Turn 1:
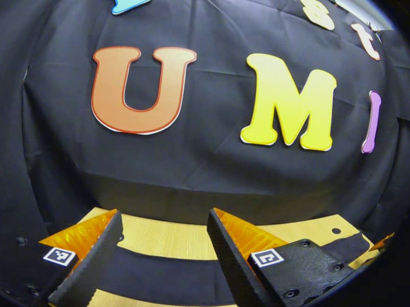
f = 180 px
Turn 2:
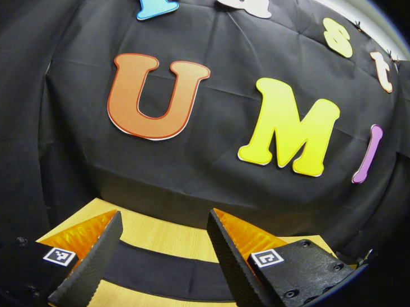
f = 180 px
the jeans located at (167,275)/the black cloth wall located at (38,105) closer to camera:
The jeans
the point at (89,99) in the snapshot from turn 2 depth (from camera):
18 inches
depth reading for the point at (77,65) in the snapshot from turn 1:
15 inches
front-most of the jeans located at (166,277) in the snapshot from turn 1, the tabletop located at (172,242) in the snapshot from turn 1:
The jeans
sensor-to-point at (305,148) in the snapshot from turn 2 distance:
21 inches
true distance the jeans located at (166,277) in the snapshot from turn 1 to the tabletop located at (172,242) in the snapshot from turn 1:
6 inches
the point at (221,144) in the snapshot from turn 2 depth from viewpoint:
20 inches
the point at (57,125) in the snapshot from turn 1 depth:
16 inches
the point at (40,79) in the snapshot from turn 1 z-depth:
14 inches
